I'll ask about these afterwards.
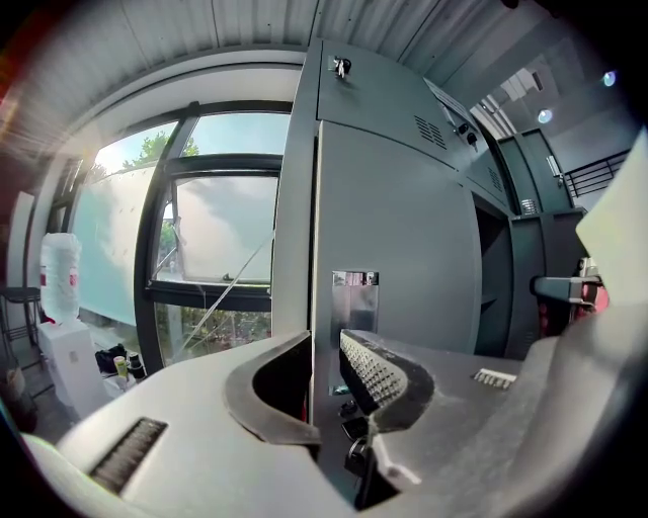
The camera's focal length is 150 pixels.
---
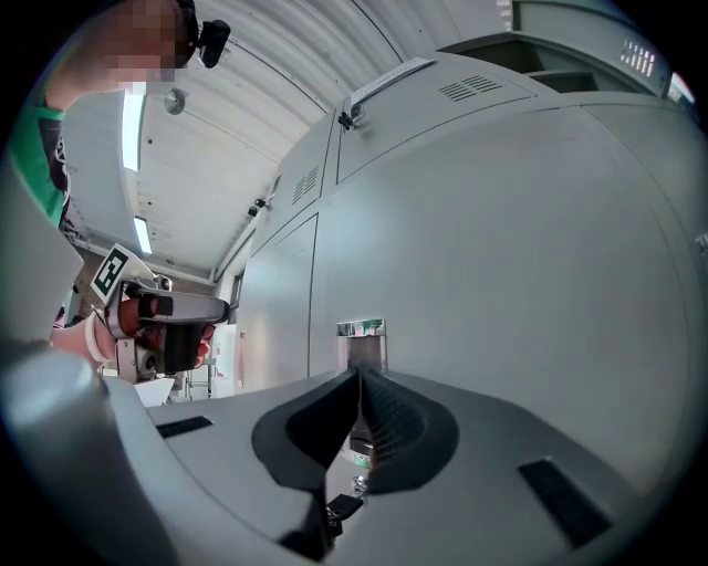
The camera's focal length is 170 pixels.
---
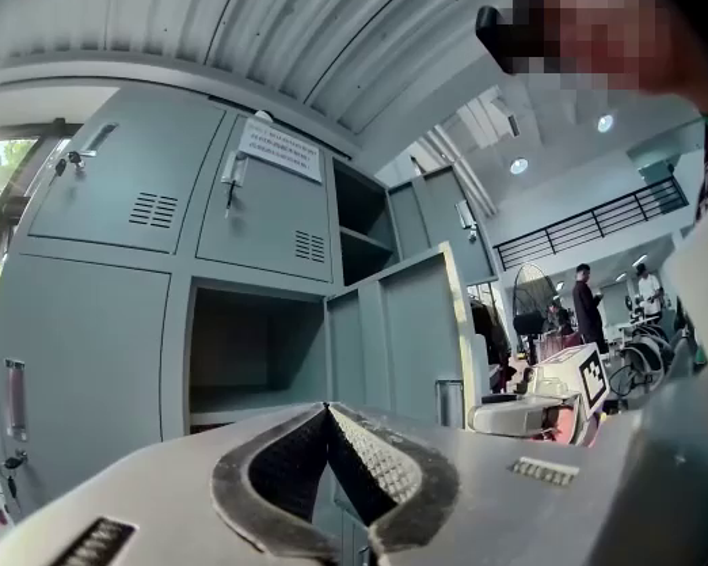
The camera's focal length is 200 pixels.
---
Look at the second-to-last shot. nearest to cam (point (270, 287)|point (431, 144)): point (431, 144)
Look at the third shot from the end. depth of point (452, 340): 14.9 cm
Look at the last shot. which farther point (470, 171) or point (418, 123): point (470, 171)
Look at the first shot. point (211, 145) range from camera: 83.6 cm
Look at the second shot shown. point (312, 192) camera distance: 23.7 cm
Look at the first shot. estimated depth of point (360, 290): 13.4 cm
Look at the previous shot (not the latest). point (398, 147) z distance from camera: 14.7 cm
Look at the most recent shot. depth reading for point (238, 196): 33.7 cm
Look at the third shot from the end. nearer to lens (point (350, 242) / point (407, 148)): point (350, 242)
